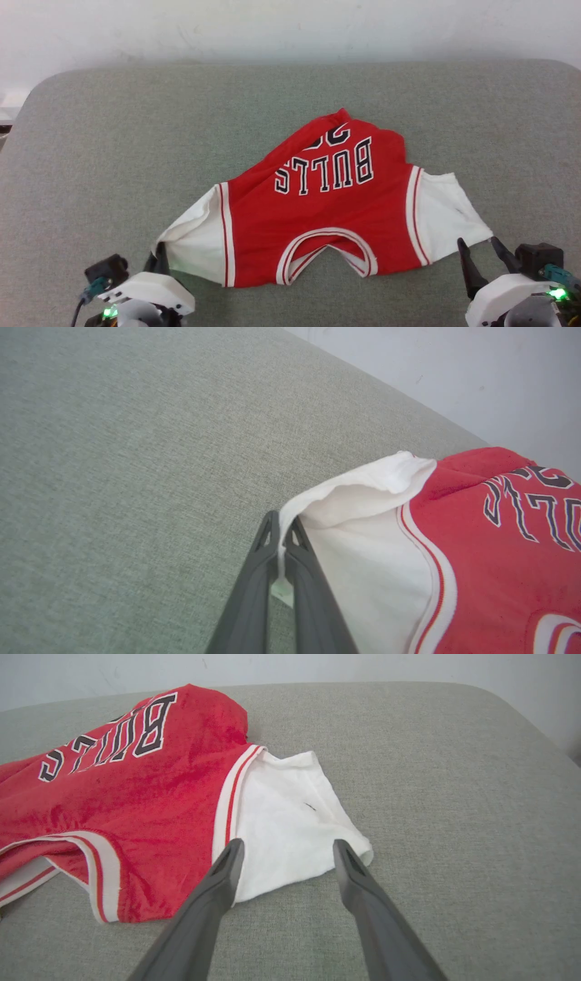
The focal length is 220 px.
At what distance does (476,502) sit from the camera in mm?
200

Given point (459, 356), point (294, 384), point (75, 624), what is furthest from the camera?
point (459, 356)

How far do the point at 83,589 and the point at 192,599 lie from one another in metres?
0.05

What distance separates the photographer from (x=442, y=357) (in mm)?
460

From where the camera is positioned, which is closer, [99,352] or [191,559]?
[191,559]

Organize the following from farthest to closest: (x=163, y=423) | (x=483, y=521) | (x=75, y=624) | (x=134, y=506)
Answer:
1. (x=483, y=521)
2. (x=163, y=423)
3. (x=134, y=506)
4. (x=75, y=624)

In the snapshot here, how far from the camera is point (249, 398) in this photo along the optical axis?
193 millimetres

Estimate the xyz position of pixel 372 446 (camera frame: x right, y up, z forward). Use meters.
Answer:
(0.078, 0.051, 0.212)

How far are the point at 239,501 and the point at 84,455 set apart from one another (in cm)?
9.6

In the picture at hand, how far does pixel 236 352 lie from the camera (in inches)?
9.17

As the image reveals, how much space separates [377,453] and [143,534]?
0.20 meters

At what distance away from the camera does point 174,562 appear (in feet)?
0.39

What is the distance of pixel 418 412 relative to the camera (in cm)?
31.7

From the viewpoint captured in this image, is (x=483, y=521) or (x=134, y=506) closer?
(x=134, y=506)

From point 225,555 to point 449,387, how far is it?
0.62 m

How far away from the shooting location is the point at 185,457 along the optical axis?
146 mm

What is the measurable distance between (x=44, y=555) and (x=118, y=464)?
60mm

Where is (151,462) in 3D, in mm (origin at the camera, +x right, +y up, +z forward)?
(-88, 24, 138)

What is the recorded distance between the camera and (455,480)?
209 millimetres

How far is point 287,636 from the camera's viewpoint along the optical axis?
0.12 metres

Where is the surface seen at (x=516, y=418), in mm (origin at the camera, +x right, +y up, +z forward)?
(534, 195, 500)

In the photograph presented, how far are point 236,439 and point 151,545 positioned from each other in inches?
3.54

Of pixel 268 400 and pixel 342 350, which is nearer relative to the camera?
pixel 268 400
